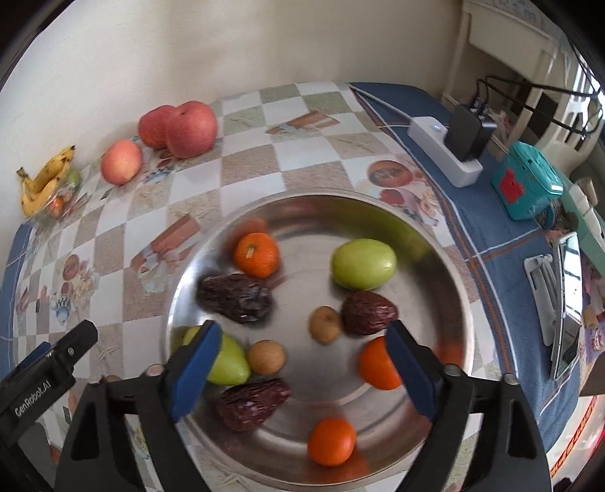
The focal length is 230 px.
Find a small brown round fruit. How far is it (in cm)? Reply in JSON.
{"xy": [324, 321], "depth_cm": 15.2}
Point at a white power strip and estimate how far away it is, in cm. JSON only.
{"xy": [427, 132], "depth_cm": 23.1}
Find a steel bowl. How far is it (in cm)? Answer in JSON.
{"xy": [309, 223], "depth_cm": 19.5}
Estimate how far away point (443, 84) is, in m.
0.34
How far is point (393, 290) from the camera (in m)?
0.18
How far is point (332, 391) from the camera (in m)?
0.15
